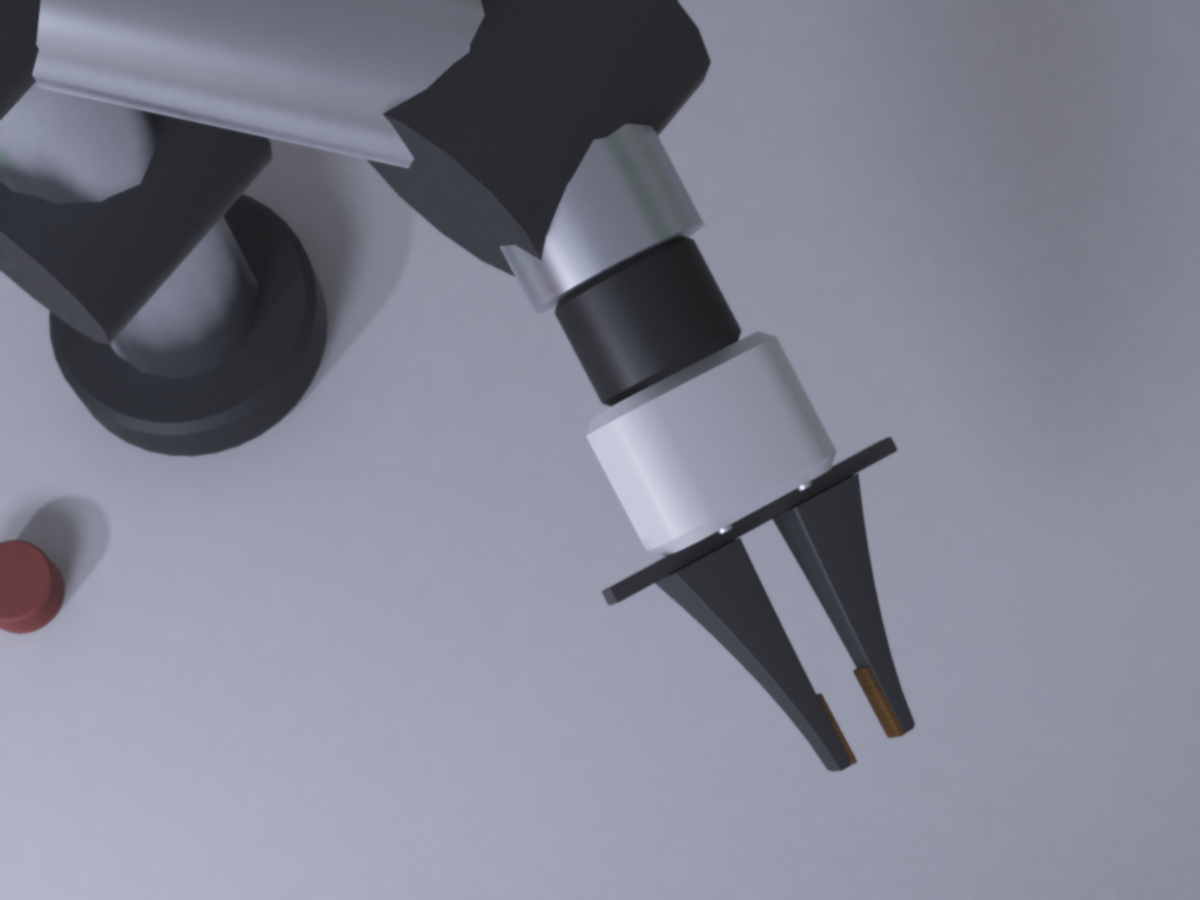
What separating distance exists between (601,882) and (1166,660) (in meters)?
0.249

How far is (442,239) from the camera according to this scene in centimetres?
114.4

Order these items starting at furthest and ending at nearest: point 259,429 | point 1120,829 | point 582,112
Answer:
point 259,429, point 1120,829, point 582,112

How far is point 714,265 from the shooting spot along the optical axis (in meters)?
1.129

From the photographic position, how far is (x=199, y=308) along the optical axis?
3.425ft

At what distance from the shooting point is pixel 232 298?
106.5 cm

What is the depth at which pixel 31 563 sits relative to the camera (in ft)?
3.559

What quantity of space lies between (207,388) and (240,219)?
3.12 inches

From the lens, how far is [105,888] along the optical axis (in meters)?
1.057

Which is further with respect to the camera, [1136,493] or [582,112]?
[1136,493]

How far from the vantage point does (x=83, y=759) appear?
1076 millimetres

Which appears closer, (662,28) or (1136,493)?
(662,28)

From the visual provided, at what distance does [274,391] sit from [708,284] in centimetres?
26.4

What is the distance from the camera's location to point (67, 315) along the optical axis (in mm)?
992

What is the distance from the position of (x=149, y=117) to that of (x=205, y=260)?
9.6 cm

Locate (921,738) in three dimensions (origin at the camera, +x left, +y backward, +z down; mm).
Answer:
(-132, -1051, 118)

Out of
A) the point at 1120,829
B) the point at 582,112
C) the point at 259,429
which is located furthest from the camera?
the point at 259,429

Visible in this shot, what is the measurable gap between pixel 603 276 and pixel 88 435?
33.2cm

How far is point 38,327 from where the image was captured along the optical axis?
3.756 feet

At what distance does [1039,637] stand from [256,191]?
0.401m

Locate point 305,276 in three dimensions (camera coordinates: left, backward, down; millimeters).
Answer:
(127, -1105, -75)

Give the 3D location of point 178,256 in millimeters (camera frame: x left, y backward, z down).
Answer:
(161, -979, -74)
